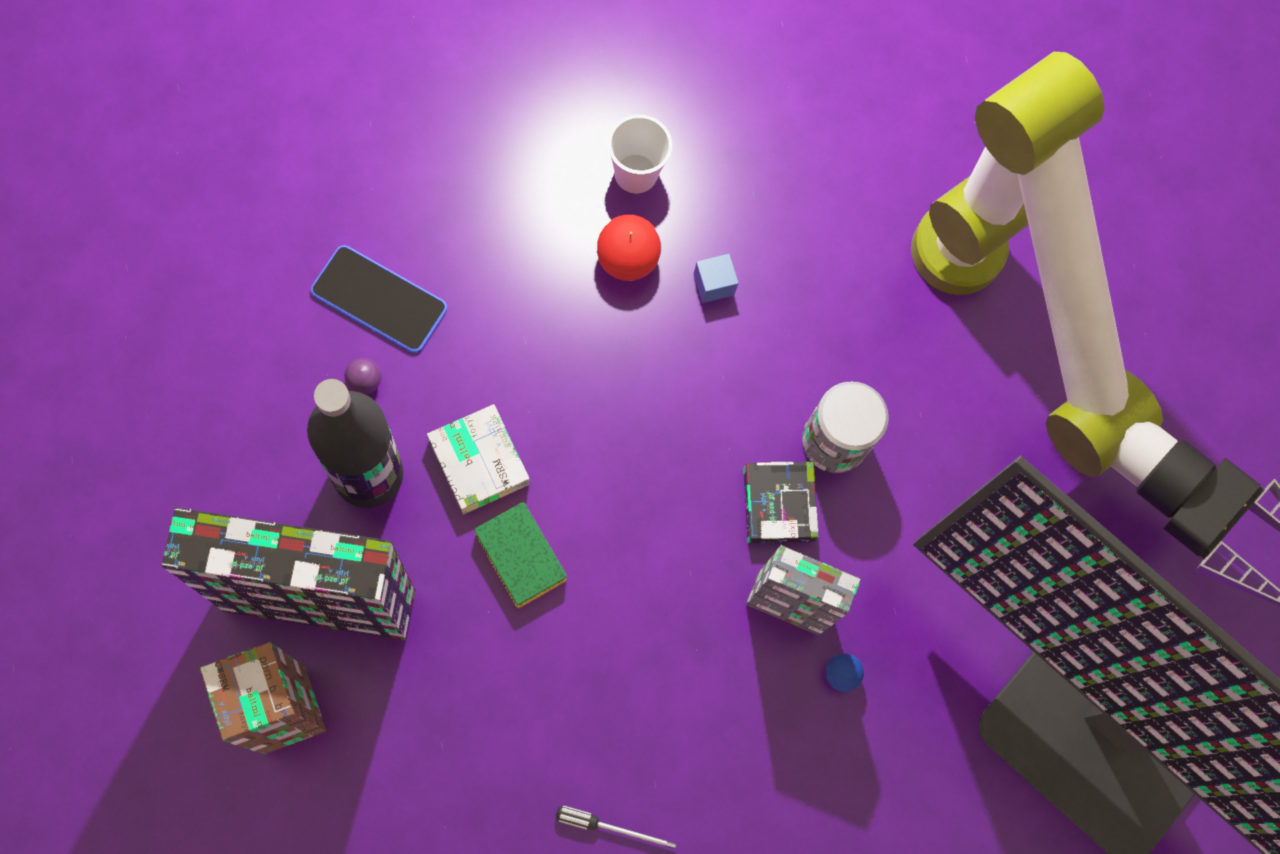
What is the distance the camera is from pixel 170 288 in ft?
5.567

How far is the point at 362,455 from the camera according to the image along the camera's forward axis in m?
1.460

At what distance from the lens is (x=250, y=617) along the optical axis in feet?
5.275

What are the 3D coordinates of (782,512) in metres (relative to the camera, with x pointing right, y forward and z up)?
(0.153, 1.646, -0.092)

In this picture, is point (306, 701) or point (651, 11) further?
point (651, 11)

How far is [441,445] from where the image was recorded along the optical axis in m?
1.639

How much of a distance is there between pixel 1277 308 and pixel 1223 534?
1.171 feet

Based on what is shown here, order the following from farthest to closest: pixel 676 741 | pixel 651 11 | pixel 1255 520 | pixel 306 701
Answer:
pixel 651 11
pixel 1255 520
pixel 676 741
pixel 306 701

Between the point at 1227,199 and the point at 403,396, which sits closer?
the point at 403,396

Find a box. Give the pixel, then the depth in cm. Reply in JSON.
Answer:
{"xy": [780, 502], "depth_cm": 164.9}

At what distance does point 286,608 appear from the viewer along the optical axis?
1.499 metres

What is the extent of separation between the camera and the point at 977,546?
143.5cm

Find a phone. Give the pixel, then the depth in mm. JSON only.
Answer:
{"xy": [379, 299], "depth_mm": 1700}

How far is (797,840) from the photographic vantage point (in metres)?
1.583

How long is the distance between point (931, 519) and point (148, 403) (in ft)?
2.829

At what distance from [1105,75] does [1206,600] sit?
0.636 m

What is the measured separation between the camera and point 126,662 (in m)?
1.588

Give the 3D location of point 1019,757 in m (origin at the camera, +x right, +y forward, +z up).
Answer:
(0.399, 1.609, -0.347)

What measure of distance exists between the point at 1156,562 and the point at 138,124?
4.077 feet
